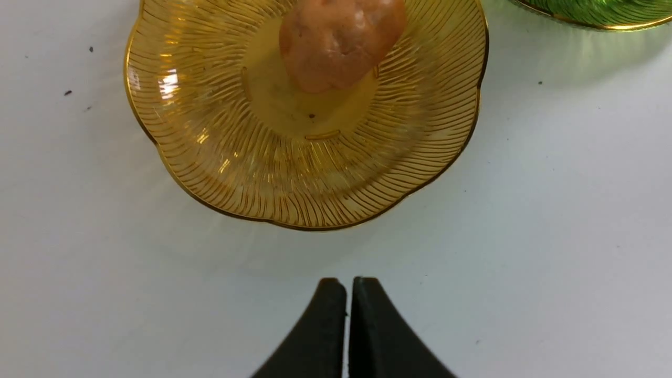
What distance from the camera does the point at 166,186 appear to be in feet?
1.144

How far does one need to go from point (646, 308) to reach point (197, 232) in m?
0.324

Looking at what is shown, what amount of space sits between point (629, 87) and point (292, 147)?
0.859 ft

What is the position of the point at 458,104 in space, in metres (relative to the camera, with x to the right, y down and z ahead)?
(0.082, -0.063, 0.328)

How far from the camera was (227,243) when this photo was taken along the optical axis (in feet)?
1.119

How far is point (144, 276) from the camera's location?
1.106ft

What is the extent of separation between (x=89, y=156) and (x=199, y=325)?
14.9 centimetres

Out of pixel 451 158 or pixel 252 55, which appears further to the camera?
pixel 252 55

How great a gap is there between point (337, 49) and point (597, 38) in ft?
0.714

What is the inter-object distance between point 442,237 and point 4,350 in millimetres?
317

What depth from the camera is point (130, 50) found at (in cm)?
32.1

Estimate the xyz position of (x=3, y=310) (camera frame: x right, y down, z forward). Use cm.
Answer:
(-23.5, 8.1, 33.3)

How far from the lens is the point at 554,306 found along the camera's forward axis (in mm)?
336

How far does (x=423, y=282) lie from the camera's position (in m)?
0.337

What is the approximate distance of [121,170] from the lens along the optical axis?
0.351m

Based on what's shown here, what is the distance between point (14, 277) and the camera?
1.106ft

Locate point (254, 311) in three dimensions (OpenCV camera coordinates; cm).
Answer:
(-5.9, 8.2, 33.3)

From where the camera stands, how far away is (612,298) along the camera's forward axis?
0.337 metres
